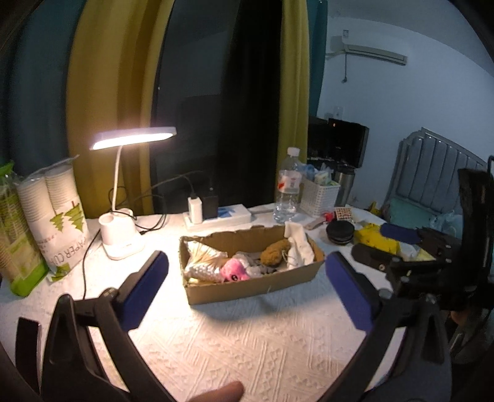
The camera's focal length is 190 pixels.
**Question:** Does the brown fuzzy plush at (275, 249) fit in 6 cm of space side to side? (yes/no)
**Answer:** Yes

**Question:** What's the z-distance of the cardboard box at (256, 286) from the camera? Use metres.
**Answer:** 0.292 m

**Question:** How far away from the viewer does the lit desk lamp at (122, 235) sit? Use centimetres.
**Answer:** 37.2 cm

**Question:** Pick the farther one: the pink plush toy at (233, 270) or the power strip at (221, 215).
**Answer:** The power strip

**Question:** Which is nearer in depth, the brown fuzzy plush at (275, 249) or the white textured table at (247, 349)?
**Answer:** The white textured table

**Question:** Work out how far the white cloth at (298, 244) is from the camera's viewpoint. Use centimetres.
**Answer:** 39.0 cm

